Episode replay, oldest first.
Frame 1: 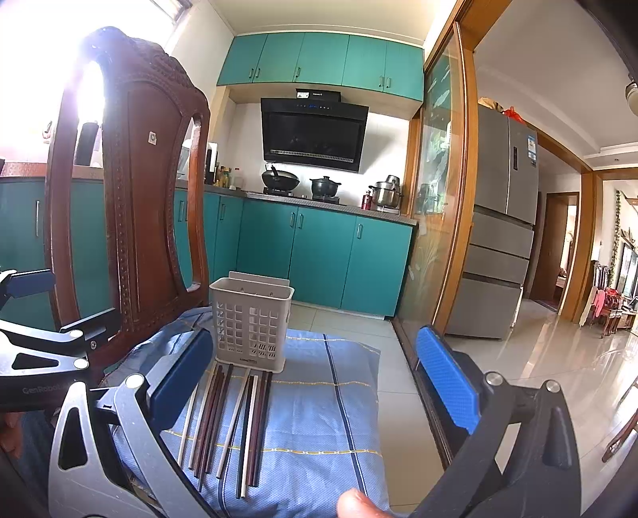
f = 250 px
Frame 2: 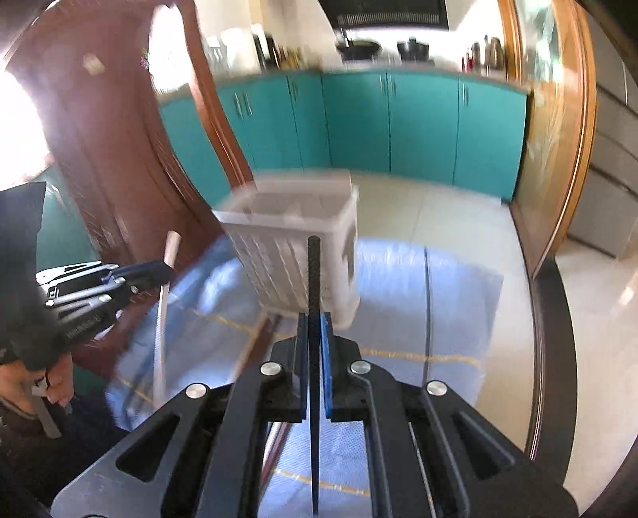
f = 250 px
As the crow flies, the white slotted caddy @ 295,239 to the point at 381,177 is 1.49 m.
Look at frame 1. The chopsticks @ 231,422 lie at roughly 0.27 m from the camera.
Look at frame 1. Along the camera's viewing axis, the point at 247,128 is 2.09 m out.
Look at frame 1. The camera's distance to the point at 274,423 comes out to 0.29 m.
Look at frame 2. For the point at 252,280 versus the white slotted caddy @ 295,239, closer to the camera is the white slotted caddy @ 295,239.
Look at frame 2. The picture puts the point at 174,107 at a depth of 0.57 m.
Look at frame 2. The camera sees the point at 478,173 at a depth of 1.19 m.
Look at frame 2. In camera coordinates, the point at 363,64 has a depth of 1.08 m.
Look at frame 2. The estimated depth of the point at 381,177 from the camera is 1.54 m.
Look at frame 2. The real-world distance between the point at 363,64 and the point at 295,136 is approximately 0.62 m.
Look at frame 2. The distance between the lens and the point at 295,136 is 1.20 m.
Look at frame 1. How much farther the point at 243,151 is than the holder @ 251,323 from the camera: 1.73 m.
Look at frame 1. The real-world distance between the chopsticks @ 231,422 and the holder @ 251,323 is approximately 0.17 m.
